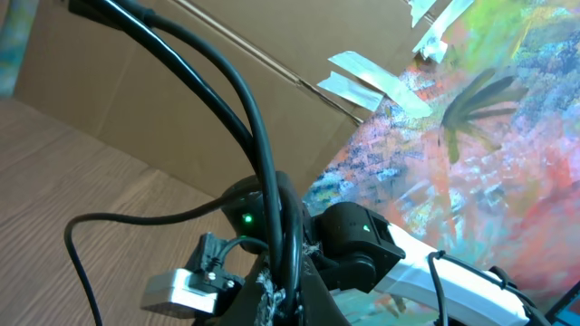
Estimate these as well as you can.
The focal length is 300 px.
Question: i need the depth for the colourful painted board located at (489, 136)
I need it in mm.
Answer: The depth is 870 mm.

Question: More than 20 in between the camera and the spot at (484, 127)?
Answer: yes

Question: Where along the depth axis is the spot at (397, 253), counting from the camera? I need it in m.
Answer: The spot at (397, 253) sits about 0.277 m away.

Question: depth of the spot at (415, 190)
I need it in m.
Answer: Estimated at 0.944 m.

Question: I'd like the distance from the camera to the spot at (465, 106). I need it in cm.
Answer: About 82.7 cm from the camera.

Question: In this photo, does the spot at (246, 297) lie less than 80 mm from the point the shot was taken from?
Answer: yes

